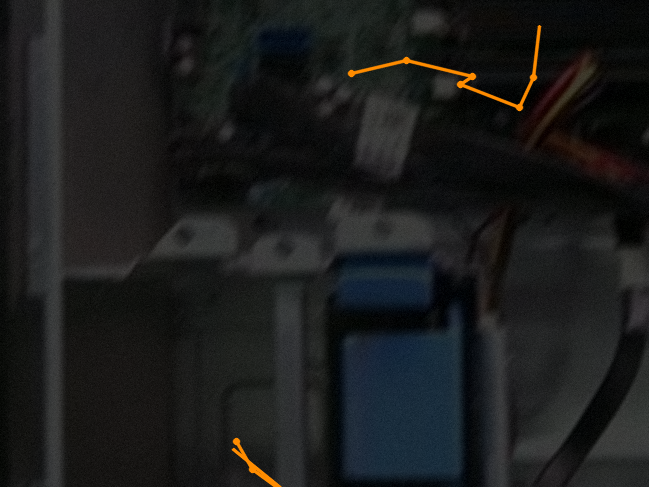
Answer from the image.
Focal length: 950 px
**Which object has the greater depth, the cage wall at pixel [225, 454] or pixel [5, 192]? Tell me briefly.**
The cage wall at pixel [225, 454], it's more distant.

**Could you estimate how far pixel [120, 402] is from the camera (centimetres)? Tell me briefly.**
Roughly 27.5 cm.

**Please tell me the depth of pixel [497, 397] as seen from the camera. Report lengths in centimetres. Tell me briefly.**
About 17.9 cm from the camera.

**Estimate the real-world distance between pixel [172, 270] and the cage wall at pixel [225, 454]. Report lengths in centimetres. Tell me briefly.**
16.2 cm or so.

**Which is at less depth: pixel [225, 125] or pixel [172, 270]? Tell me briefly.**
That's pixel [172, 270].

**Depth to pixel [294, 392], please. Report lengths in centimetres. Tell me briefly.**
The camera is 17.5 cm from pixel [294, 392].

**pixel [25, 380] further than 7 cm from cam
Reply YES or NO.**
YES

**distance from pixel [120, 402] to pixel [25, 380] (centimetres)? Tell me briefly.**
About 11.1 cm.

